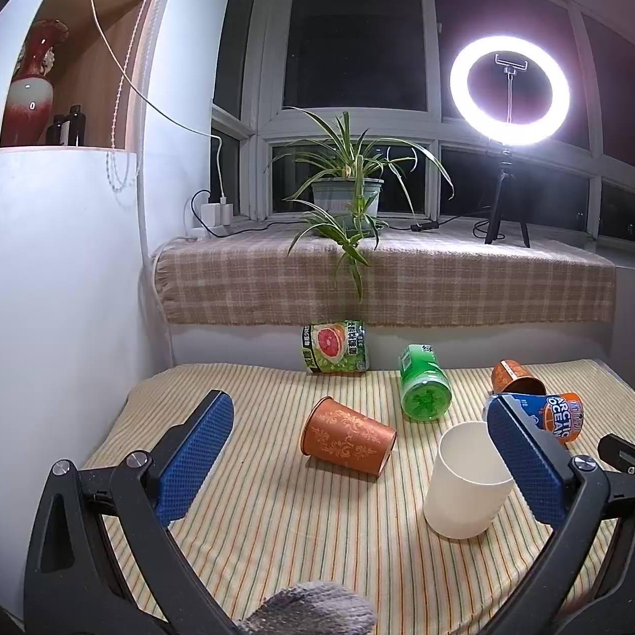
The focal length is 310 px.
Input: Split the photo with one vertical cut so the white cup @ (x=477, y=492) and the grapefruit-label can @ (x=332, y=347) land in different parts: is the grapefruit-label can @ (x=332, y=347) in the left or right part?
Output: left
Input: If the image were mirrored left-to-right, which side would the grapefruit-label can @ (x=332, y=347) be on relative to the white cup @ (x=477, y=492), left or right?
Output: right
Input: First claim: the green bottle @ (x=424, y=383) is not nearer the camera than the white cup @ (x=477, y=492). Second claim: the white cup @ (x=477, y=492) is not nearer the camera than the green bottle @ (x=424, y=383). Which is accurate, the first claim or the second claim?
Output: the first claim
